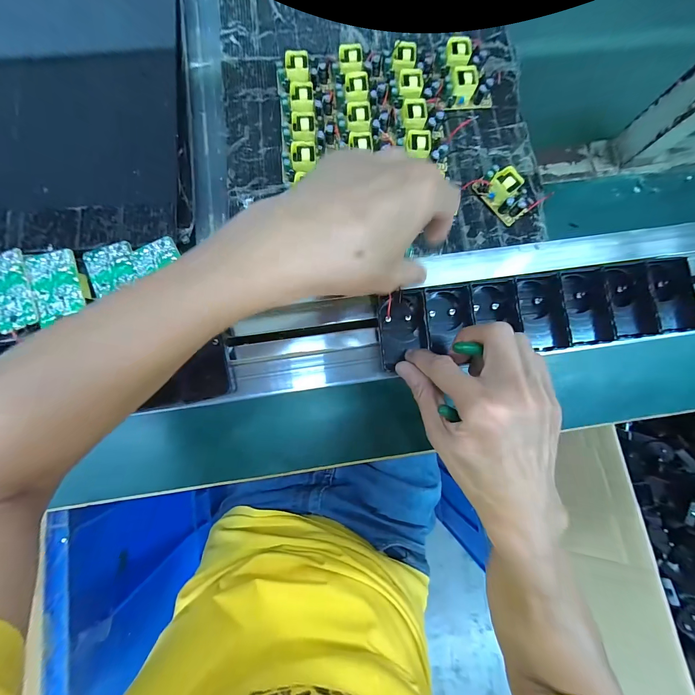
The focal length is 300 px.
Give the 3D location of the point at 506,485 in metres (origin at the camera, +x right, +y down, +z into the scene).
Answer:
(0.105, 0.092, 0.201)

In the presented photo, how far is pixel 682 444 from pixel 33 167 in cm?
103.5

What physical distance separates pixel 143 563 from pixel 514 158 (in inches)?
30.03

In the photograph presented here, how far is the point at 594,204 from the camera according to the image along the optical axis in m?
0.370

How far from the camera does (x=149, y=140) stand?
339 millimetres

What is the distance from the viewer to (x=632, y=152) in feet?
1.182

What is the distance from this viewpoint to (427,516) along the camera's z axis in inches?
17.68

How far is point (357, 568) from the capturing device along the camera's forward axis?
0.363m

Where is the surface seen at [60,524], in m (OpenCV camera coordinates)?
(-0.316, 0.195, 0.335)

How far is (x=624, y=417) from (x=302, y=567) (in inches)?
16.48

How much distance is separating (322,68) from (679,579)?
3.199 feet

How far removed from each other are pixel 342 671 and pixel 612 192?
59.3 cm

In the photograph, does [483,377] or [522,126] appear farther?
[522,126]

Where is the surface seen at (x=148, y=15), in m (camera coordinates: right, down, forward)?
(-0.239, -0.399, 0.364)

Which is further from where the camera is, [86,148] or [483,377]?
[86,148]

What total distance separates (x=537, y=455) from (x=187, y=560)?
25.33 inches

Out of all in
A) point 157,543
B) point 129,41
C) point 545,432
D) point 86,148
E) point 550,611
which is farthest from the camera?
point 157,543

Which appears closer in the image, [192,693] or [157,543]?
[192,693]

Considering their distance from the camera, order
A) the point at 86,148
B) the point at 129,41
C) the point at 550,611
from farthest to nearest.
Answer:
1. the point at 129,41
2. the point at 86,148
3. the point at 550,611

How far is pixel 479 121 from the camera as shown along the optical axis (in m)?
0.367

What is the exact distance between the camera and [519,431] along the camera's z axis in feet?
0.638

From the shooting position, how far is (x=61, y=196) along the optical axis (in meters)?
0.324

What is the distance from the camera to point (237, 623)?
283 millimetres
